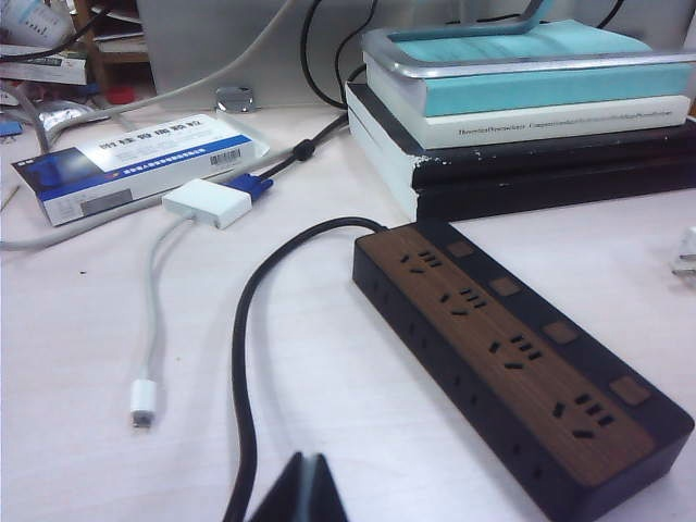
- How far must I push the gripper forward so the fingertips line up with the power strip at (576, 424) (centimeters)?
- 8.6 centimeters ahead.
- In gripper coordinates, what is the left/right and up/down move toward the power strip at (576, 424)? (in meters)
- Aligning the claw with the power strip at (576, 424) in gripper coordinates takes 0.101 meters right and 0.082 meters down.
